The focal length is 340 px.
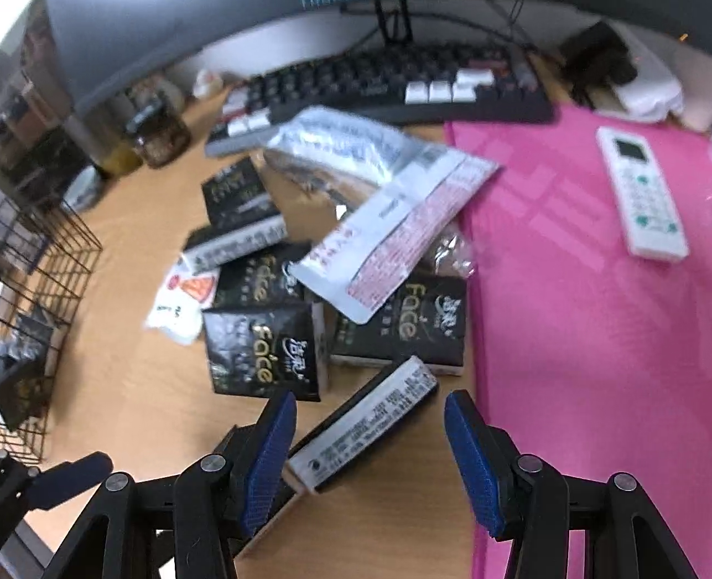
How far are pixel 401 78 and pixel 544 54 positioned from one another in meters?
0.17

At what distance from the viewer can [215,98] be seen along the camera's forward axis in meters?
0.39

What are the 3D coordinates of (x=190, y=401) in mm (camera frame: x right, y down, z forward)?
(-105, 69, 189)

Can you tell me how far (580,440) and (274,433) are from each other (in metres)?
0.14

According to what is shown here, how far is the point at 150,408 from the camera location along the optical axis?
0.635 ft

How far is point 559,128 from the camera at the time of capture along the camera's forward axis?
0.22 meters

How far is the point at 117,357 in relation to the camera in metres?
0.22

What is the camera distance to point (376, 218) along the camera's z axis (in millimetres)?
186

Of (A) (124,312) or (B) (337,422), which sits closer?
(B) (337,422)

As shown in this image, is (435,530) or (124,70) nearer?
(435,530)

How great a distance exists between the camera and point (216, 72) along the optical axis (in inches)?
14.93

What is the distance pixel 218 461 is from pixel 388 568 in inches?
4.51

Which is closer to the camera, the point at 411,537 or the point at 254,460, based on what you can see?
the point at 254,460

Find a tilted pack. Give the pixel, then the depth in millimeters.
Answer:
[364, 433], 115 millimeters

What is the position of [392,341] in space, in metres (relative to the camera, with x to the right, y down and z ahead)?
(0.017, 0.024, 0.155)

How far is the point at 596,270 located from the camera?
0.16 meters

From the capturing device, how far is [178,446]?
177 mm

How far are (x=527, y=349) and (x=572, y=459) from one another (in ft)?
0.20
